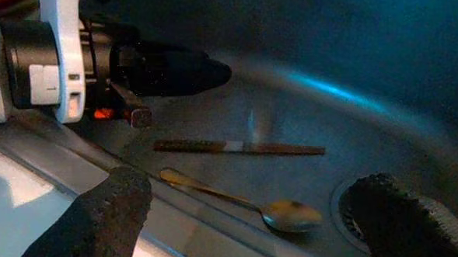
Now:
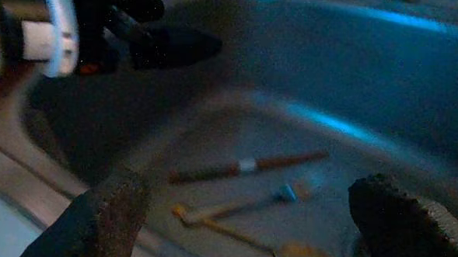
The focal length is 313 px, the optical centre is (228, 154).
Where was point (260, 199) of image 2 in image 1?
[247, 160]
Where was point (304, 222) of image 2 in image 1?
[289, 180]
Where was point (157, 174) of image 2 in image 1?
[143, 140]
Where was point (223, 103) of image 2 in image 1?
hidden
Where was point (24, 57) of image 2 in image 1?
moved
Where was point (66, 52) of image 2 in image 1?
moved
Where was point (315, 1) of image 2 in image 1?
out of view
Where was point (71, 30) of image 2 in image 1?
moved
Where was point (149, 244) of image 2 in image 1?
hidden
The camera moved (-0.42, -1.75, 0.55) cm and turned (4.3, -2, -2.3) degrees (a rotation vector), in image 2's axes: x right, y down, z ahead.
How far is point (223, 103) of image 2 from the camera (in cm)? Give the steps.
In image 1: hidden, so can't triangulate
Depth ~ 48.9 cm
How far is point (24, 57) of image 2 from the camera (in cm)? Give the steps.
In image 1: it moved, so can't triangulate
Depth ~ 17.0 cm
